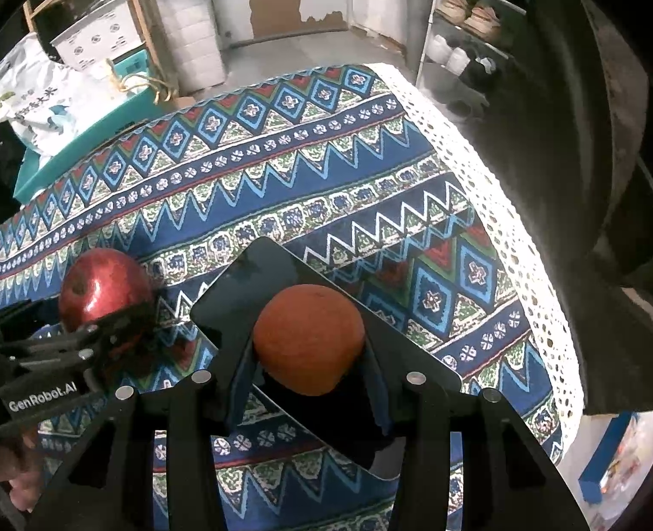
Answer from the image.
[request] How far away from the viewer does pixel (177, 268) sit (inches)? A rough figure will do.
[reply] 7 in
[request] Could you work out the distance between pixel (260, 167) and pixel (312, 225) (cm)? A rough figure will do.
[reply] 7 cm
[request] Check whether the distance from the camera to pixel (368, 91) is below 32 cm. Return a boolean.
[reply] True
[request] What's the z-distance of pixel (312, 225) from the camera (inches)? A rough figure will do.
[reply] 7 in
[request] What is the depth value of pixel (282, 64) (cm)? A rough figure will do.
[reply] 92 cm
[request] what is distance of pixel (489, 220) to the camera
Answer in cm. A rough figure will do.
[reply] 16 cm
